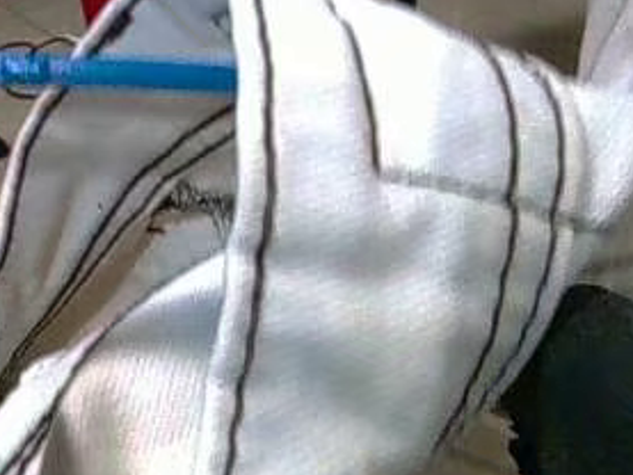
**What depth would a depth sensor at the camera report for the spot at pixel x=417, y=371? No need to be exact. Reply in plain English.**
It's roughly 3 inches from the lens.

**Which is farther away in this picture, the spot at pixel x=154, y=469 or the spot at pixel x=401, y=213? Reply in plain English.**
That's the spot at pixel x=154, y=469.

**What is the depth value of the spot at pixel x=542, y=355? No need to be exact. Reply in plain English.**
The spot at pixel x=542, y=355 sits about 3 inches away.

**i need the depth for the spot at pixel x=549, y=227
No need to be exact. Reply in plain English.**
It's roughly 4 inches from the lens.

